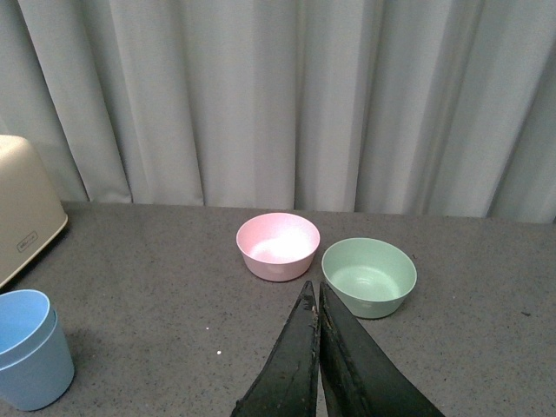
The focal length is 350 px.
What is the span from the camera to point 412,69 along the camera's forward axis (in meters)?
0.526

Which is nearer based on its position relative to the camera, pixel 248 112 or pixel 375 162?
pixel 248 112

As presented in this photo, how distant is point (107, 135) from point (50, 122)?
93 mm

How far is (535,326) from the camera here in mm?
419

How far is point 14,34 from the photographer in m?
0.501

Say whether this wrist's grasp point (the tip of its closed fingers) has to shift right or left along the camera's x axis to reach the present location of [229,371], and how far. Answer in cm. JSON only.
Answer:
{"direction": "left", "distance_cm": 6.0}

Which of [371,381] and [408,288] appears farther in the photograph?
[408,288]

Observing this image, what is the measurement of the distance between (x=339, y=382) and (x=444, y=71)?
564 millimetres

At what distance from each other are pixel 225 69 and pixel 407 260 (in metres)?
0.382

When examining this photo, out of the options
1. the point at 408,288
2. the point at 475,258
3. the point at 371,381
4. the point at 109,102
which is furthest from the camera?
the point at 109,102

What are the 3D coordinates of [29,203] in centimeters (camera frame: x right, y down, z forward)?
(-36.4, -1.3, 50.1)

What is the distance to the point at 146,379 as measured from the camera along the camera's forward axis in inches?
14.28

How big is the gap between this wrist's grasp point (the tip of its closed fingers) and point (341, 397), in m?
0.033

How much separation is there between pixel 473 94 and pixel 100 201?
696 millimetres

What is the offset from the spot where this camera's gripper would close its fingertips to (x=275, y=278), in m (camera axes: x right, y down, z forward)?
(-0.012, 0.068, 0.374)

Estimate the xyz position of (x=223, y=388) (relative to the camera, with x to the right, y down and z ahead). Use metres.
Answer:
(-0.056, 0.181, 0.353)

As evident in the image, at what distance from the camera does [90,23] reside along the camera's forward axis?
50.8 cm

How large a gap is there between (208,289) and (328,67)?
37.2cm

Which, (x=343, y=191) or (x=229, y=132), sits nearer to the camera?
(x=229, y=132)

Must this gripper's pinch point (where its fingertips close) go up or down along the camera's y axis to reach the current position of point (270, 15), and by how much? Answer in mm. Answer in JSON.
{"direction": "up", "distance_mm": 294}

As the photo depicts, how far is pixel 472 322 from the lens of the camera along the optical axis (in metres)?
0.424

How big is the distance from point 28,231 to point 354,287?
47.5 centimetres

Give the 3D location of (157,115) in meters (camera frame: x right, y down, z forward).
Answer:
(-0.195, -0.156, 0.555)

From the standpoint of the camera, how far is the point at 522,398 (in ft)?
1.131

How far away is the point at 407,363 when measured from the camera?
37.7 cm

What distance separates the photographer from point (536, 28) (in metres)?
0.471

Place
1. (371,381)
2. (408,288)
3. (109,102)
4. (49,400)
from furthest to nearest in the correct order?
(109,102) > (408,288) > (49,400) > (371,381)
